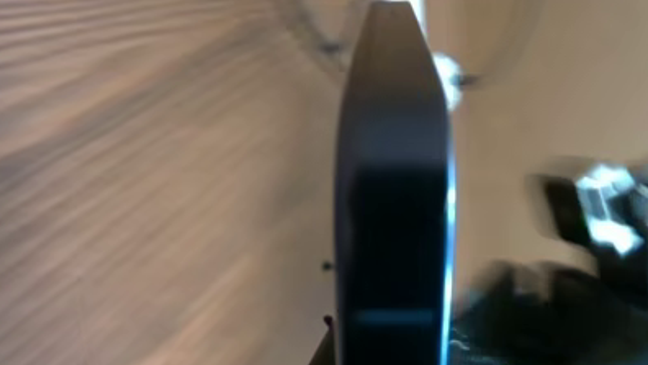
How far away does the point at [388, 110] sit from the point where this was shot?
60 mm.
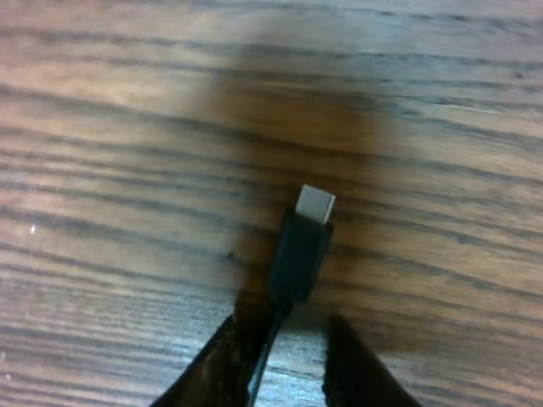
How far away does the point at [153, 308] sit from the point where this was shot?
101 mm.
